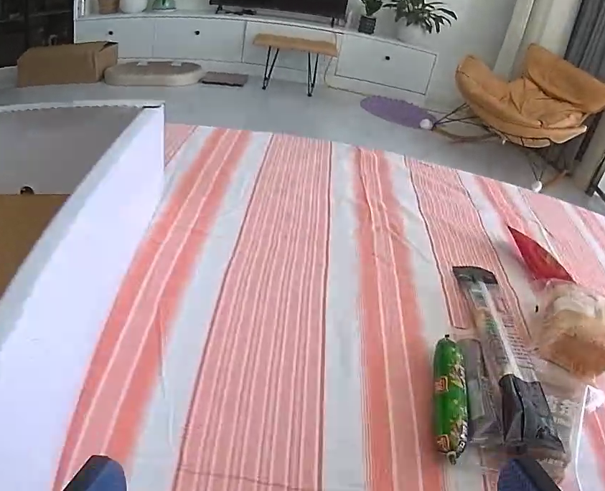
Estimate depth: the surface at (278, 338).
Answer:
Approximately 303mm.
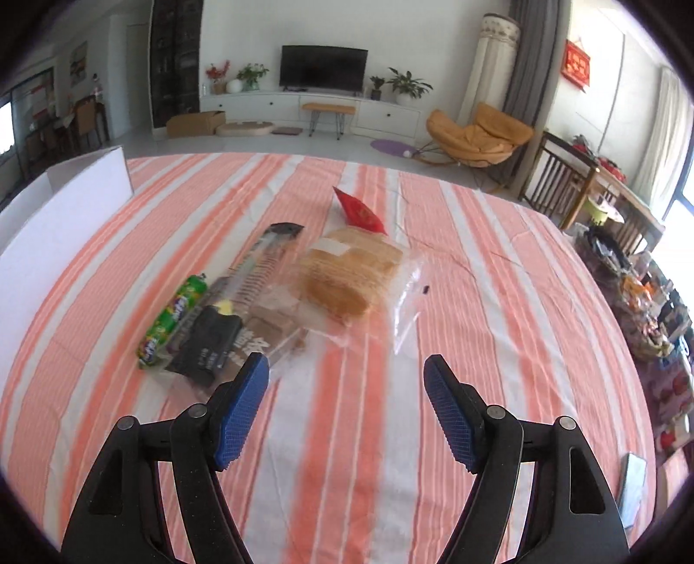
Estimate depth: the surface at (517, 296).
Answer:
Approximately 273mm.
